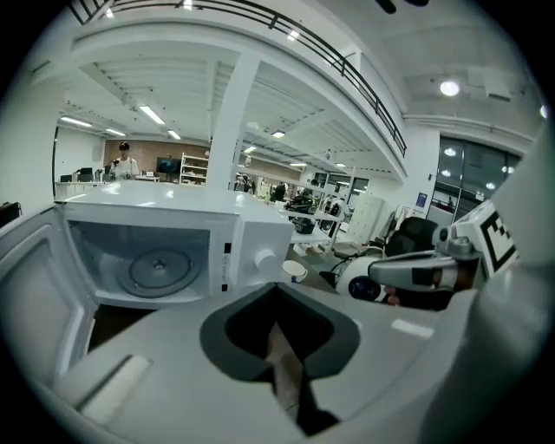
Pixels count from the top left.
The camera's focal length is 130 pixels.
Q: Please report the distance between the lens and the microwave at x=257, y=234. (Unit: inches)
(Use null if it's out of view.)
A: Estimated at 7.8 inches.
Q: I want to know how far the turntable is from the camera. (Unit: inches)
(Use null if it's out of view.)
A: 10.2 inches or so.
